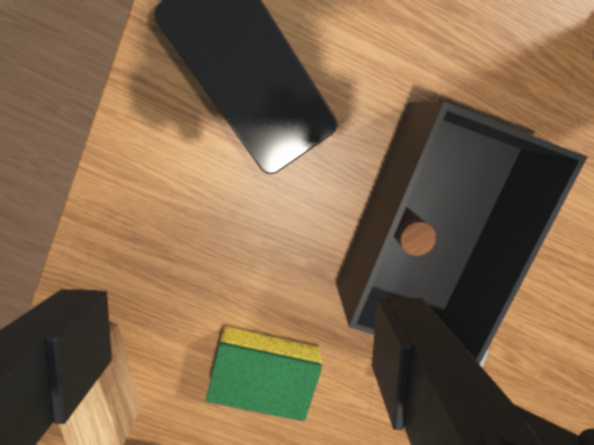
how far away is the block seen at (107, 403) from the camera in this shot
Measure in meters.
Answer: It's 0.324 meters away.
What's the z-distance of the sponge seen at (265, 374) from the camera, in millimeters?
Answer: About 344 millimeters.
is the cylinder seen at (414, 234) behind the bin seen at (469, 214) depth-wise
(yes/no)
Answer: No
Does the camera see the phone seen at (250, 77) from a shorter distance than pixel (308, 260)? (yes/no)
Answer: Yes
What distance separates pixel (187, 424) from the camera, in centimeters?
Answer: I'd say 39.1 centimeters.
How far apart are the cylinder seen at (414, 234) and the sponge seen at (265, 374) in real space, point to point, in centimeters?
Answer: I'd say 17.0 centimeters.
